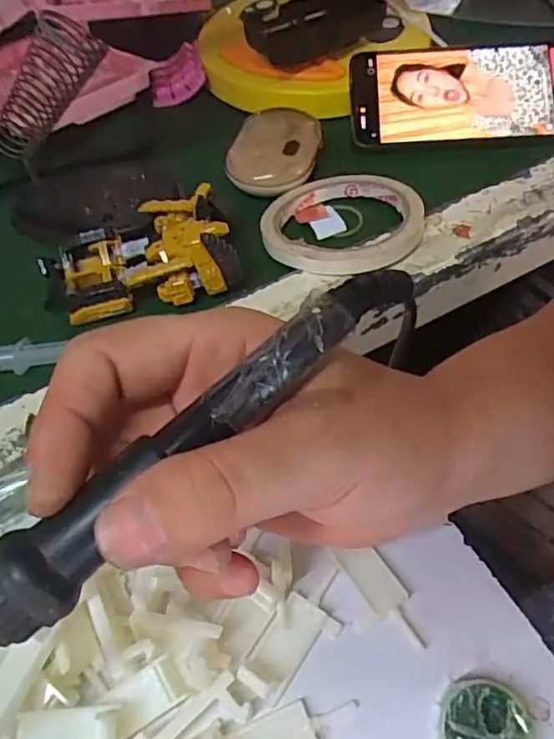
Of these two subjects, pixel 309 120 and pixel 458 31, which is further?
pixel 458 31

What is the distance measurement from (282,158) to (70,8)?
10.74 inches

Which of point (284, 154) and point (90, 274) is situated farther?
point (284, 154)

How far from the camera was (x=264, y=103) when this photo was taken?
1.470 feet

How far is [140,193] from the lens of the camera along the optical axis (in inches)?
15.82

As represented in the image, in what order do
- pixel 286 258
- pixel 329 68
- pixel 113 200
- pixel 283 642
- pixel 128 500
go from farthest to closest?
1. pixel 329 68
2. pixel 113 200
3. pixel 286 258
4. pixel 283 642
5. pixel 128 500

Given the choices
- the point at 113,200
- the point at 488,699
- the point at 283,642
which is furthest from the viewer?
the point at 113,200

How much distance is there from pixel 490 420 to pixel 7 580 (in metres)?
0.143

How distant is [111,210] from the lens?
0.389m

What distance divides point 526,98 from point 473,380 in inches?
12.45

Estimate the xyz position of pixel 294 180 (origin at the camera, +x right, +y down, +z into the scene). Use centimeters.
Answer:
(1.1, -12.6, 39.3)

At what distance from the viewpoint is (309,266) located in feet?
1.122

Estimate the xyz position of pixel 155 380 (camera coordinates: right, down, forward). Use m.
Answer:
(-0.033, 0.003, 0.159)

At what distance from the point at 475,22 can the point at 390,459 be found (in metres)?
0.506

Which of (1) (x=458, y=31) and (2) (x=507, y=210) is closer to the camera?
(2) (x=507, y=210)

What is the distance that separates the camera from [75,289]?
0.343 meters

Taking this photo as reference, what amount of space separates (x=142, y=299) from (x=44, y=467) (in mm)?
226

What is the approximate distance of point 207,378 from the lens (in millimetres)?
164

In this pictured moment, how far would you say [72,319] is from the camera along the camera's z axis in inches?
13.50

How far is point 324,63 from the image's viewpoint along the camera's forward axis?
45.0cm

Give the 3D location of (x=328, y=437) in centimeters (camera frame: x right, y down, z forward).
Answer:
(1.3, 1.7, 14.4)

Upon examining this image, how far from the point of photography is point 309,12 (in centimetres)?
46.4

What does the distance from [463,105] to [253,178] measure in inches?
6.41
